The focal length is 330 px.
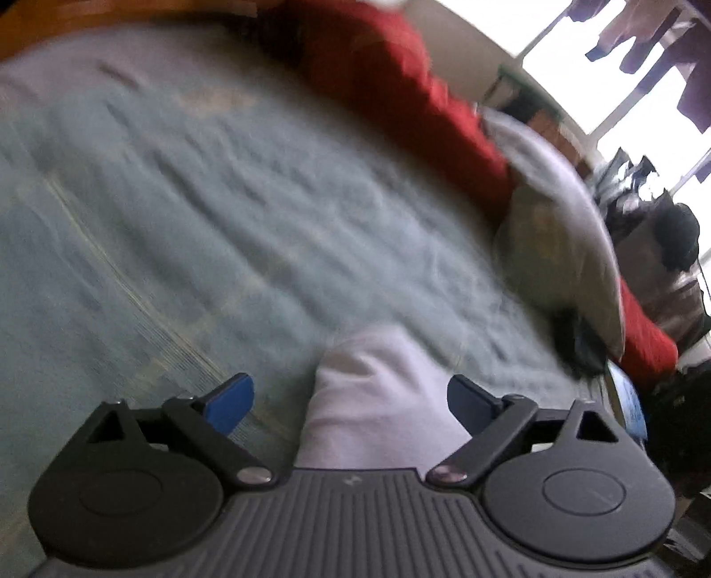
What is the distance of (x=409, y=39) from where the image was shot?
1.911 ft

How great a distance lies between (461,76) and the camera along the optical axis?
1704 millimetres

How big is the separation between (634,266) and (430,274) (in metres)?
1.937

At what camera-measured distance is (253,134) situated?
0.314 metres

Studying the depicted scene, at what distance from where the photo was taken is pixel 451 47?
1615 millimetres

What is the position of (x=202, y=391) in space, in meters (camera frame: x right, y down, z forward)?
(-0.073, 0.044, 0.146)

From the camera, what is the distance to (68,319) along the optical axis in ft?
0.393

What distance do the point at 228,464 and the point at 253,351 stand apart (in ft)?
0.387

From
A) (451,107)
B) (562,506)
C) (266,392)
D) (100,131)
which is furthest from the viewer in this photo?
(451,107)

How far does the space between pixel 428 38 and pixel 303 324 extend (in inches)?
89.81

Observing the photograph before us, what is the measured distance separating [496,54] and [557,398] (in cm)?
218.1

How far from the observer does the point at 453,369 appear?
273 mm

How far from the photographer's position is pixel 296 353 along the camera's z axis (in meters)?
0.193

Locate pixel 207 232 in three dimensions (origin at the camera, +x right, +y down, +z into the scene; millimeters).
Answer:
(-97, -45, 205)

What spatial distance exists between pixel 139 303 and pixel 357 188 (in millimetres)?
278

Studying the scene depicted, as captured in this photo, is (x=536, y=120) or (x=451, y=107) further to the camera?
(x=536, y=120)

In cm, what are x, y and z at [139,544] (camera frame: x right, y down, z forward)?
(-3.4, 3.9, 3.4)

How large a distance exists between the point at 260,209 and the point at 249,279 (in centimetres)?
7.5

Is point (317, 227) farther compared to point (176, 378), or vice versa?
point (317, 227)

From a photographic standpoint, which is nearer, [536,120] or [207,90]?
[207,90]

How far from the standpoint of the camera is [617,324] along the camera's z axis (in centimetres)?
55.9

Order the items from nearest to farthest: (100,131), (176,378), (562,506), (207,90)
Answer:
1. (562,506)
2. (176,378)
3. (100,131)
4. (207,90)

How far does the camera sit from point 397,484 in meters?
0.055
